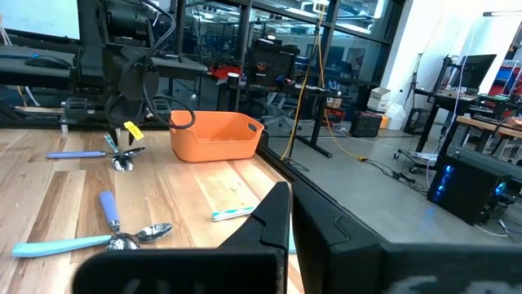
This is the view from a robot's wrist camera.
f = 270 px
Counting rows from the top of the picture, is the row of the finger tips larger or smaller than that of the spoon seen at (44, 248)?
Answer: The row number is smaller for the finger tips.
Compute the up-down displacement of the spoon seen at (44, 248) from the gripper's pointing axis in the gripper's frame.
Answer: The TCP, moving up or down in the tool frame to center on the spoon seen at (44, 248), needs to go 14.5 cm down.
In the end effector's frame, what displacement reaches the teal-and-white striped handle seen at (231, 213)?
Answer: In gripper coordinates, the offset from the fingertips to the teal-and-white striped handle seen at (231, 213) is 6.4 cm left, 17.9 cm down and 24.6 cm forward.
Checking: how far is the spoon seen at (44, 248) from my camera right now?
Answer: The spoon seen at (44, 248) has a depth from the camera of 28.1 cm.
